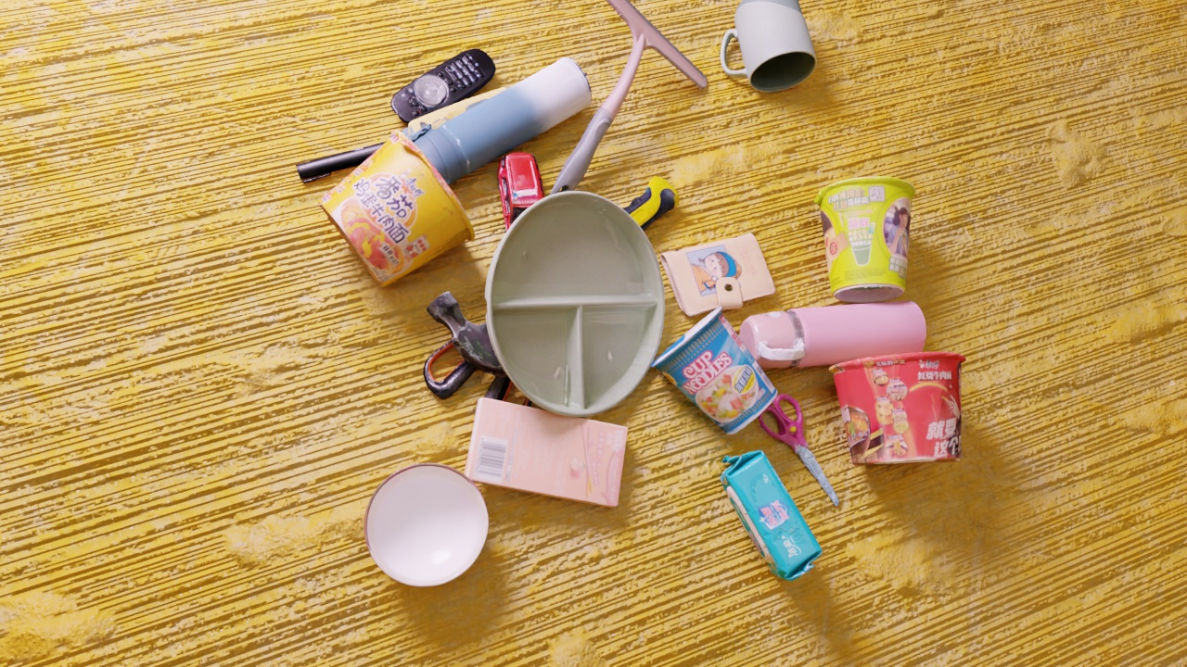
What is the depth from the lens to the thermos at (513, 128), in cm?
96.9
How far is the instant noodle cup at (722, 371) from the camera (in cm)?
89.8
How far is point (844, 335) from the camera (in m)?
0.902
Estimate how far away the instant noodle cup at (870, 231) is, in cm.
97.3
